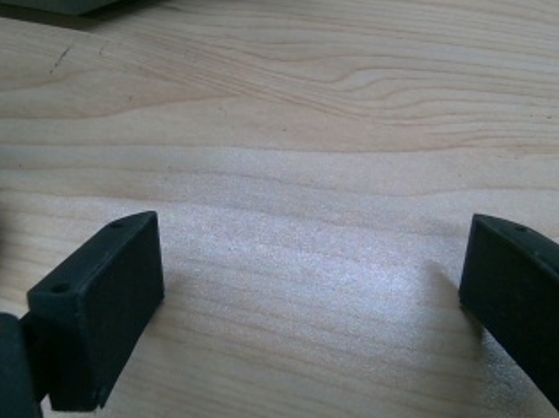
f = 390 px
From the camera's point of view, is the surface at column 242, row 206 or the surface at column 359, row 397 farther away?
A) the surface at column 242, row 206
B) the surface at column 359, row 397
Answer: A
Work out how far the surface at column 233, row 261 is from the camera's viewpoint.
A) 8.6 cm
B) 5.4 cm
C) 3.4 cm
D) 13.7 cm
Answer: D
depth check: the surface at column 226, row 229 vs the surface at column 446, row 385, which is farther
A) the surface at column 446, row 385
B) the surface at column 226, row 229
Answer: B
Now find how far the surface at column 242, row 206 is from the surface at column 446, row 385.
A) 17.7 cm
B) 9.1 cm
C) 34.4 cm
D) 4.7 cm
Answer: B
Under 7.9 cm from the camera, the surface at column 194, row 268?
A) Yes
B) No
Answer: B
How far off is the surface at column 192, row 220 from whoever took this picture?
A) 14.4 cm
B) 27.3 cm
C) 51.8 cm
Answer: A
